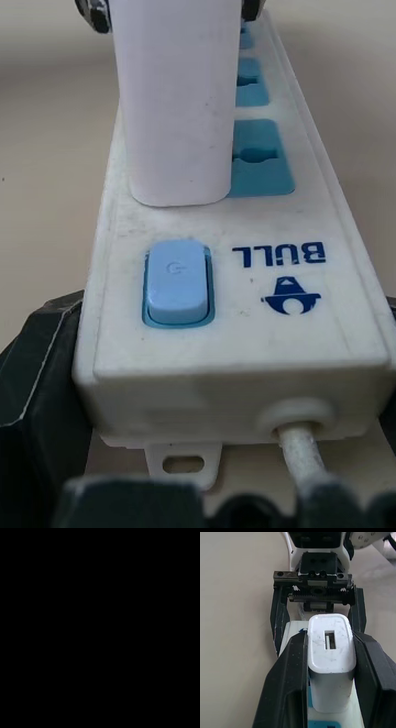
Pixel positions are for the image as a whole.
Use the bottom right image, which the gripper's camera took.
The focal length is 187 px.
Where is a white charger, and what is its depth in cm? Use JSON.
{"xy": [330, 660], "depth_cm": 8.4}
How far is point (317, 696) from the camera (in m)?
0.095
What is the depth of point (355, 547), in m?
0.251
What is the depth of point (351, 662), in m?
0.083
